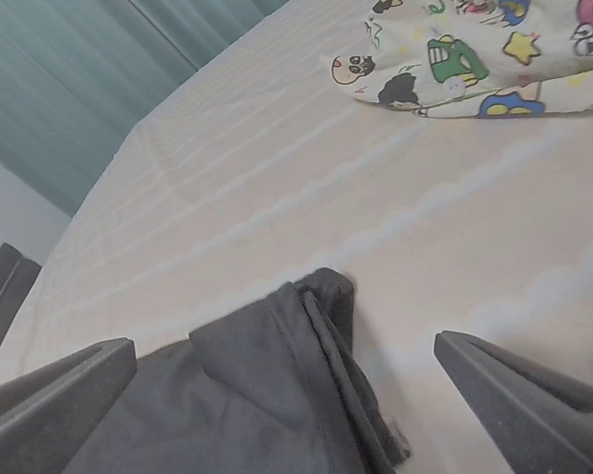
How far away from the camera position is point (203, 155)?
0.486 meters

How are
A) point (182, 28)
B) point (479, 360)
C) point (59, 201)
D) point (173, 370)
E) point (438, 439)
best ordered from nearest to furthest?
1. point (479, 360)
2. point (438, 439)
3. point (173, 370)
4. point (182, 28)
5. point (59, 201)

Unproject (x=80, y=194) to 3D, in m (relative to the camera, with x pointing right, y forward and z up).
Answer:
(-1.509, 2.006, 0.256)

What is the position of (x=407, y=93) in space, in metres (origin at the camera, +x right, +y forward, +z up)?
(0.086, 0.228, 0.107)

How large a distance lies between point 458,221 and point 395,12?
198mm

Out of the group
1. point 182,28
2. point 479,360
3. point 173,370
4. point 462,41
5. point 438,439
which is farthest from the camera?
point 182,28

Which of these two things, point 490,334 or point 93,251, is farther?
point 93,251

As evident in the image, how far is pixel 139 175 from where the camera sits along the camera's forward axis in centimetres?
66.9

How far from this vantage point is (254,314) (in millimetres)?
163

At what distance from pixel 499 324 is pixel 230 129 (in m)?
0.442

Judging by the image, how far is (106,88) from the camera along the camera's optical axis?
1465 millimetres

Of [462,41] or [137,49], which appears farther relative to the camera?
[137,49]

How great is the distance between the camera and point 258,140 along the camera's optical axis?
0.390 metres

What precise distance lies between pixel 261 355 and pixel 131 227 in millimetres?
437

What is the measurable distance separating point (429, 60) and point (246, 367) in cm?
22.6

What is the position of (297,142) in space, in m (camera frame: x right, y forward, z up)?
(0.001, 0.330, 0.097)

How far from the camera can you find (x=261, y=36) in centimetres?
79.5

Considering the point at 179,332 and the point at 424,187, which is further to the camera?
the point at 179,332

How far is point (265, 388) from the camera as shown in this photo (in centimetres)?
14.1

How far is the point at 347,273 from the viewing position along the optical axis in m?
0.203

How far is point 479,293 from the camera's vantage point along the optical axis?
5.79 inches

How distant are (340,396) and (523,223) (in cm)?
12.0

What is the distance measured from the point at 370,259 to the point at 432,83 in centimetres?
13.4
